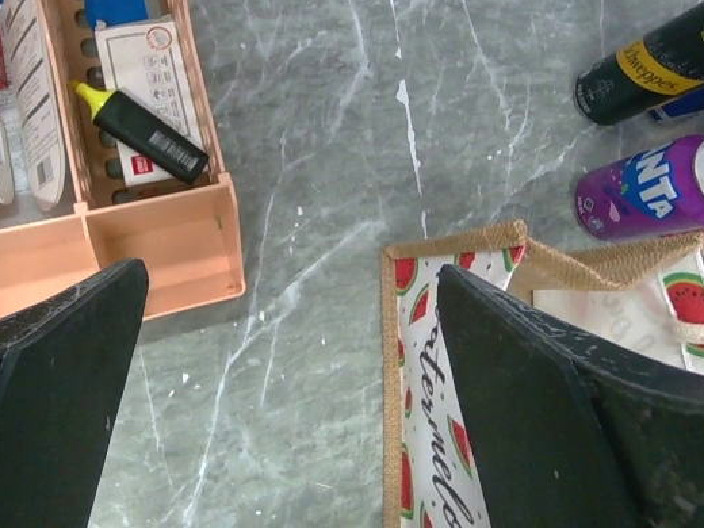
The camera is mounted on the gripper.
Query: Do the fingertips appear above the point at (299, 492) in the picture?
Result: Yes.
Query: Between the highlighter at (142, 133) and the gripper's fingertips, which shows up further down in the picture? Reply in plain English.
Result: In the picture, the gripper's fingertips appear further down.
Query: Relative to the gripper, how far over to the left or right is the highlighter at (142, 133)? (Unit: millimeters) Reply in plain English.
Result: For the fingers to line up with the highlighter at (142, 133), the hand should shift 100 millimeters to the left.
